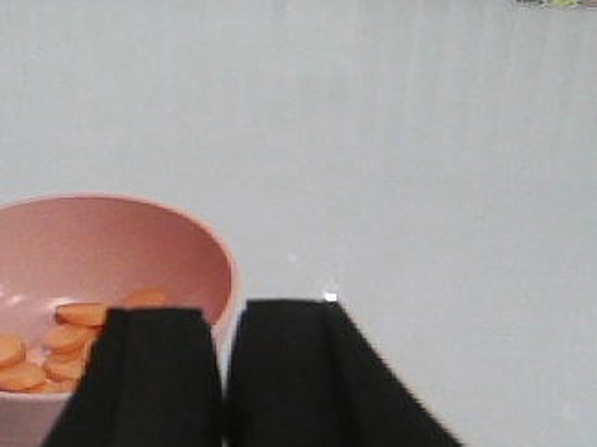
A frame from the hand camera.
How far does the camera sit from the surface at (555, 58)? 744 mm or so.
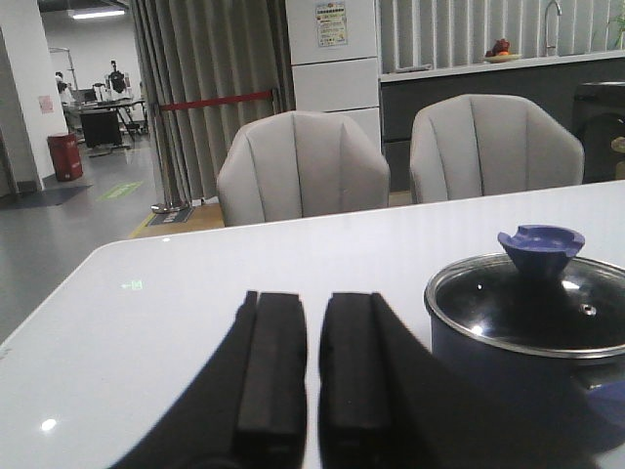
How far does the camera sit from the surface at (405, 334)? 97 mm or so.
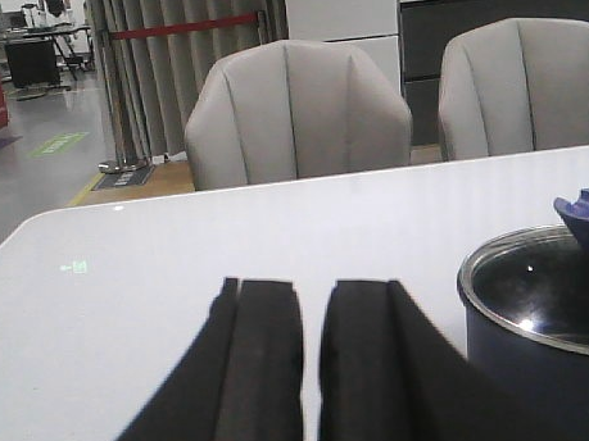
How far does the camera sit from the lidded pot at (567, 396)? 333 mm or so.
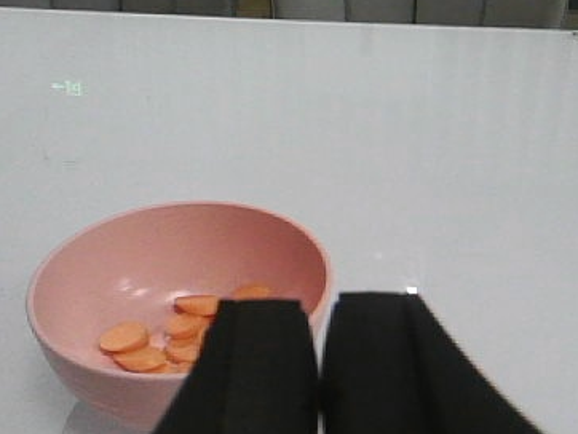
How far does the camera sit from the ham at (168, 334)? 406 mm or so.
